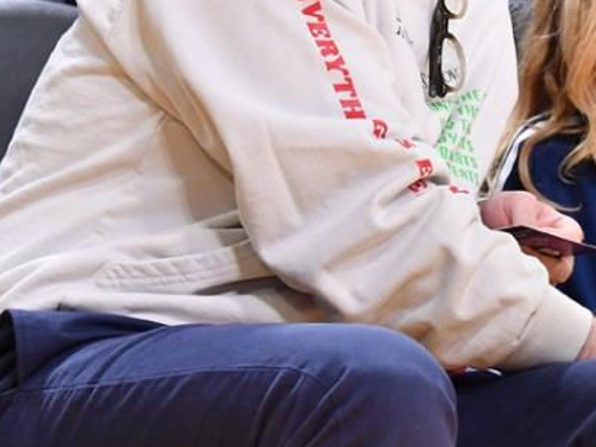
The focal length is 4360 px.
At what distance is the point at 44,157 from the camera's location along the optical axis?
461 cm

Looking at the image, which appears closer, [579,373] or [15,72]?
[579,373]

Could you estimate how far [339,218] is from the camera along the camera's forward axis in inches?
168

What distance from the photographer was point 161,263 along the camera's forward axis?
14.5ft

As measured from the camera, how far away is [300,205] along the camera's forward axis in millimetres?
4292

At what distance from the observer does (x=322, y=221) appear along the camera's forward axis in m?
4.27

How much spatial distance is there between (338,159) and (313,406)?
485 millimetres

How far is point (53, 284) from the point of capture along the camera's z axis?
4.39 meters

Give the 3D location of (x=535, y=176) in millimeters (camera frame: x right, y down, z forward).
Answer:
(292, -58, 5365)

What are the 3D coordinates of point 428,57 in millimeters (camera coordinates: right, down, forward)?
(147, -186, 4901)

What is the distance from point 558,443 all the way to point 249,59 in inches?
19.4

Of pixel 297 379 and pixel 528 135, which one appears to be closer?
pixel 297 379

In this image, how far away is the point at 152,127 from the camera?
14.8 ft

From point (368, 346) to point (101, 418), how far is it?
0.29 meters

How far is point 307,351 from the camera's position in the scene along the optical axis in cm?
393

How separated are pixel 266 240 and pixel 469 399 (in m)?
0.31

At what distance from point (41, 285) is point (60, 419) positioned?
0.32 metres

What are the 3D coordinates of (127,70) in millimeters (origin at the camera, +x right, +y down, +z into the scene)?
(-176, -158, 4508)

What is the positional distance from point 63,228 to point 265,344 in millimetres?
546

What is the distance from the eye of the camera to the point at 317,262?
4.27 metres
